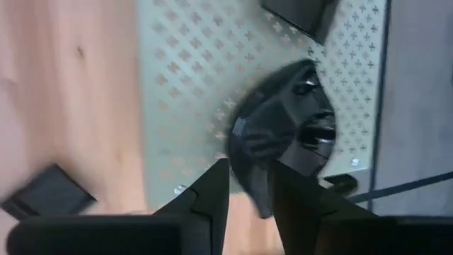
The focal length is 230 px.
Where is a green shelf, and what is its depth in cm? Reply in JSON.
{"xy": [211, 85], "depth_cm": 16.1}
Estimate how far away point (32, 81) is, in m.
0.229
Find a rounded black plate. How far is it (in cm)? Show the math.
Pixel: (283, 134)
Opposite edges: (235, 176), (326, 96)
Size in the image = sqrt((326 - 235)**2 + (176 - 96)**2) = 121 px
Real size ~ 9.0 cm
Distance from the camera = focal length * real size / size in the image = 230 * 9.0 / 121 = 17.1 cm
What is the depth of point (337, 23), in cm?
19.2
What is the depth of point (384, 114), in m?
1.574
